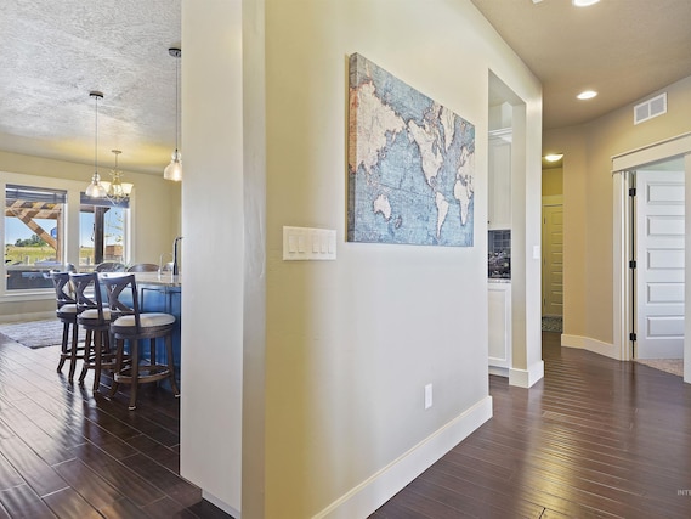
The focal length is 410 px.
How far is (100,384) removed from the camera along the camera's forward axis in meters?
3.54

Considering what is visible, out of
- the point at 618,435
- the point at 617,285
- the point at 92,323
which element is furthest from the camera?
the point at 617,285

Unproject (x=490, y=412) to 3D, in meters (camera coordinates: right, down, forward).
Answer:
(1.02, 1.08, 2.87)

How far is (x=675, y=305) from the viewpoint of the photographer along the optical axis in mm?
4659

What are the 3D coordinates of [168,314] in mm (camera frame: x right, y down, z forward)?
(-1445, 445, 3323)

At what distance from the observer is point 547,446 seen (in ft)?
7.90

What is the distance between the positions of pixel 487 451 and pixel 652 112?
409 centimetres

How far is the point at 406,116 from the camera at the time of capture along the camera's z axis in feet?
6.64

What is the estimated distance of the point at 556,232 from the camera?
24.2ft

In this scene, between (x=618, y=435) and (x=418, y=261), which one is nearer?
(x=418, y=261)

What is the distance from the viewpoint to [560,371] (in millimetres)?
4143

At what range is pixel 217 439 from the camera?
1721 millimetres

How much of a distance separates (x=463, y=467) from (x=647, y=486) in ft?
2.85

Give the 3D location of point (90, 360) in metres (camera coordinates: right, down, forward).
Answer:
(-2.32, 0.92, 3.71)

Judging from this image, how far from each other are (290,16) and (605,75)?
145 inches

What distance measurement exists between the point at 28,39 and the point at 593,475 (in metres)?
4.77

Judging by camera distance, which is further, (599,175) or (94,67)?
(599,175)

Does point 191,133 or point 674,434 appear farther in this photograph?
point 674,434

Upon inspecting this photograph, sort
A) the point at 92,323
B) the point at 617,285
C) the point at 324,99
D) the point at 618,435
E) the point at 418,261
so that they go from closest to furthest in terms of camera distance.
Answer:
the point at 324,99 < the point at 418,261 < the point at 618,435 < the point at 92,323 < the point at 617,285

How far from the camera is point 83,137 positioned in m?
5.89

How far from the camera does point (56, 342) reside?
5215mm

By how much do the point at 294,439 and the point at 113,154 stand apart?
7.04 m

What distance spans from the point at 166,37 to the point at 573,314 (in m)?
5.50
